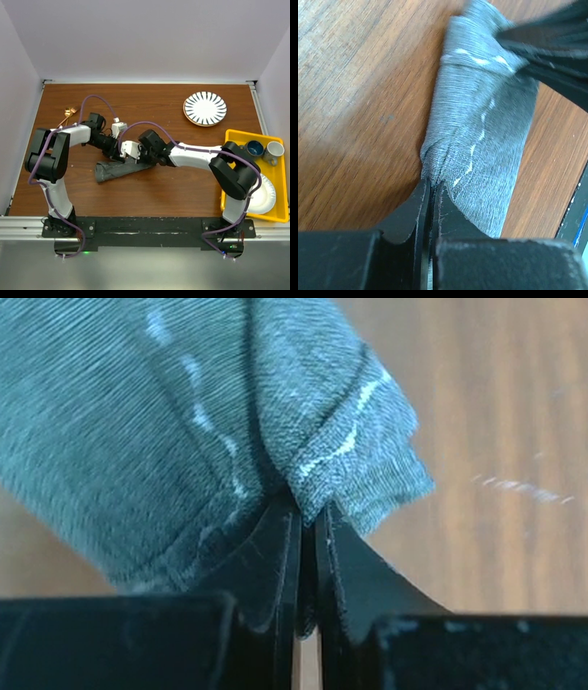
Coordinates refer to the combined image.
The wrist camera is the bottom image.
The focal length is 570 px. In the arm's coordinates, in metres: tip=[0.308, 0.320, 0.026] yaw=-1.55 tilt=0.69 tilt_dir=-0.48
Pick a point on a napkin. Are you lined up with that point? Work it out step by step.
Napkin: pixel (86, 350)
Going straight down, the gripper lands at: (290, 483)
Gap right in the picture ≈ -0.050 m
Gap up in the picture ≈ 0.042 m
Picture right, in the arm's axes = (cos(yaw), sin(yaw)) = (cos(-1.55), sin(-1.55)) = (0.021, -1.000)
Picture up, in the arm's axes = (-sin(yaw), cos(yaw)) = (1.000, 0.021)
Move = gap right × picture right + gap up × picture up = -0.050 × (0.021, -1.000) + 0.042 × (1.000, 0.021) = (0.041, 0.051) m
Goal = tip + move = (0.308, 0.320) + (0.041, 0.051) = (0.349, 0.371) m
Distance to move = √(0.041² + 0.051²) = 0.065 m
Lined up (within 0.02 m)? 0.065 ≥ 0.02, so no
